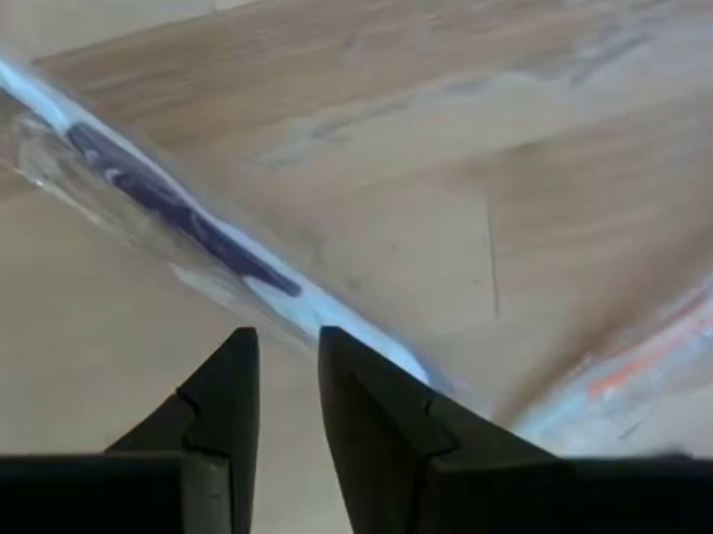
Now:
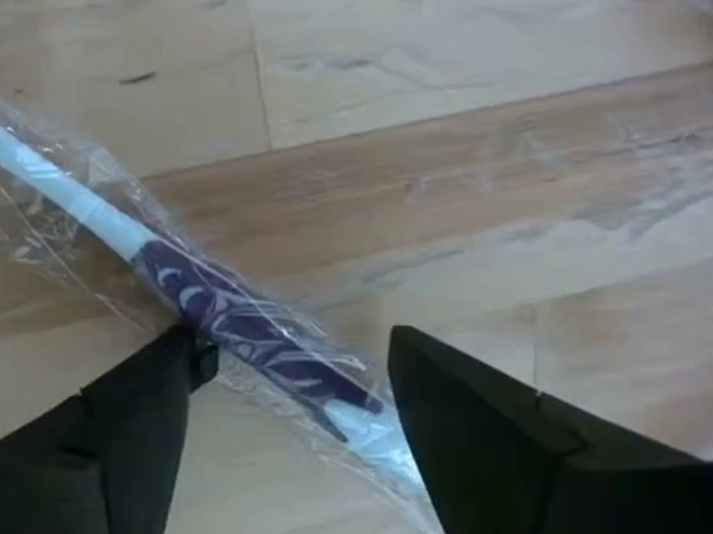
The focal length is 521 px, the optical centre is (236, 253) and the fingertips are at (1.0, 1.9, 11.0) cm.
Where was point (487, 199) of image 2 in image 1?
[426, 52]
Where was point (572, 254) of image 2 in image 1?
[515, 103]
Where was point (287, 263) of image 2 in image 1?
[242, 120]
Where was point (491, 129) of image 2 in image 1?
out of view
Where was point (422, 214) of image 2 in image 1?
[363, 68]
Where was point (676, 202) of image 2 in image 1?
[614, 48]
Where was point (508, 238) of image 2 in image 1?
[449, 90]
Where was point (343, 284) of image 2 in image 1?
[295, 140]
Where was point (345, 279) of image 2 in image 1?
[296, 135]
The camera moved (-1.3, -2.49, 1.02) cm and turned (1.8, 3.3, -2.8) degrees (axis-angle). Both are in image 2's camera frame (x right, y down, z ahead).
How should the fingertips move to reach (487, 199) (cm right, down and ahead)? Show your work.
In image 1: (426, 52)
Lens distortion: small
Corrected for the turn = (426, 52) rotated by (-1.8, -3.3, 2.8) degrees = (400, 83)
Parallax in y = 83 - 199 = -116 px
Pixels from centre = 83 - 253 = -170 px
Depth = (focal length · move down - pixels from centre · move ahead) / parallax = (521 · (-2.49) - (-170) · 1.02) / (-116) = (-1297.29 - (-173.4)) / (-116) = -1123.89 / (-116) = 9.7 cm
Right of the camera = (x - centre x) · depth / focal length = (487 - 236) · 9.7 / 521 = 4.7 cm
Down from the camera = (y - centre y) · depth / focal length = (199 - 253) · 9.7 / 521 = -1.0 cm
From the fingertips = (right, down, depth) - fingertips = (4.7, -1.0, 9.7) - (1.0, 1.9, 11.0) = (3.7, -2.9, -1.3) cm
Between the fingers? no
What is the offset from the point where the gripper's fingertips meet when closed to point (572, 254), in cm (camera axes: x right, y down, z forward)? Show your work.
In image 1: (515, 103)
Lens distortion: small
Corrected for the turn = (515, 103) rotated by (-1.8, -3.3, 2.8) degrees = (482, 137)
Parallax in y = 137 - 254 = -117 px
Pixels from centre = 137 - 253 = -116 px
Depth = (focal length · move down - pixels from centre · move ahead) / parallax = (521 · (-2.49) - (-116) · 1.02) / (-117) = (-1297.29 - (-118.32)) / (-117) = -1178.97 / (-117) = 10.1 cm
Right of the camera = (x - centre x) · depth / focal length = (572 - 236) · 10.1 / 521 = 6.5 cm
Down from the camera = (y - centre y) · depth / focal length = (254 - 253) · 10.1 / 521 = 0.0 cm
From the fingertips = (right, down, depth) - fingertips = (6.5, 0.0, 10.1) - (1.0, 1.9, 11.0) = (5.5, -1.9, -0.9) cm
Between the fingers? no
